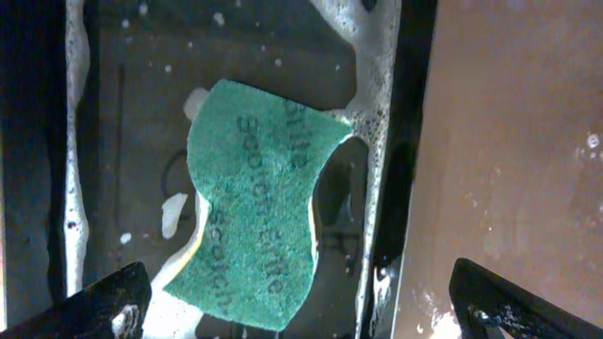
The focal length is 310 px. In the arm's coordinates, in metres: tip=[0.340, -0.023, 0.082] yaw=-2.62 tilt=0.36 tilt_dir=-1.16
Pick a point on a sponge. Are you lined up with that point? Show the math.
Sponge: at (259, 217)
Where the gripper would land: (295, 226)
Error right in the picture ~ -0.018 m
Error up in the picture ~ 0.005 m
Picture right, in the arm's axes = (cos(yaw), sin(yaw)) = (cos(-2.62), sin(-2.62)) = (-0.867, -0.498)
Picture up, in the arm's axes = (-sin(yaw), cos(yaw)) = (0.498, -0.867)
Move = error right * picture right + error up * picture up = -0.018 * (-0.867, -0.498) + 0.005 * (0.498, -0.867) = (0.018, 0.005) m
New position = tip + move = (0.340, -0.023) + (0.018, 0.005) = (0.358, -0.018) m
Distance to move = sqrt(0.018**2 + 0.005**2) = 0.019 m
Lined up (within 0.02 m)? 0.019 < 0.02, so yes
